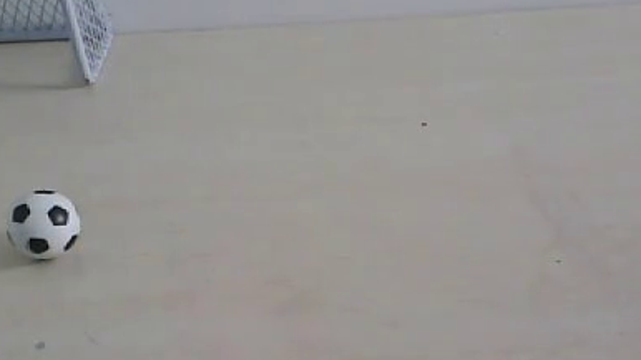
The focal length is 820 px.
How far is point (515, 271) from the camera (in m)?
0.408
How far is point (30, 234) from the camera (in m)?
0.411
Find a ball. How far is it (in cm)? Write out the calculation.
Position in the image: (42, 216)
Opposite edges: (44, 189), (44, 259)
Size in the image = 259 - 189 = 70 px
Real size ≈ 3.6 cm
Depth = focal length × real size / size in the image = 820 × 3.6 / 70 = 42.2 cm
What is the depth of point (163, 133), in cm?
53.6
